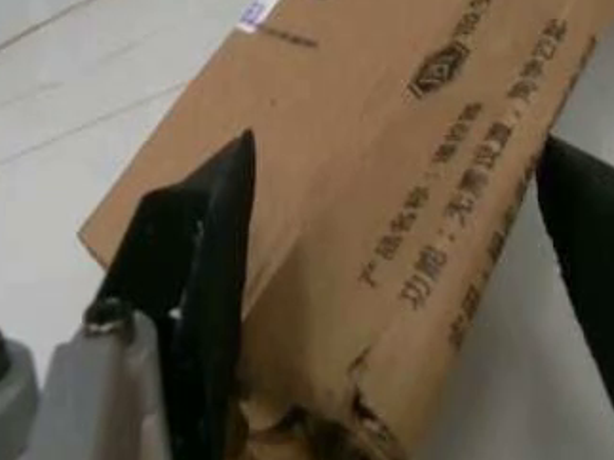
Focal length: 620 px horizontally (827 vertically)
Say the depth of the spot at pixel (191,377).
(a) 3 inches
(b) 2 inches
a

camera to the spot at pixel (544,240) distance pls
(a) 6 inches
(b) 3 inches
a

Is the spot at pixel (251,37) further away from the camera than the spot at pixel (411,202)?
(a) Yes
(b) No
a

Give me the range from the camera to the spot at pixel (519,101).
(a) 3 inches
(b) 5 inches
b

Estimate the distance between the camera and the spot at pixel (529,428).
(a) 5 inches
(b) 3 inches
a

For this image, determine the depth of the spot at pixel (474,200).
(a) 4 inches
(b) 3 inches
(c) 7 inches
a

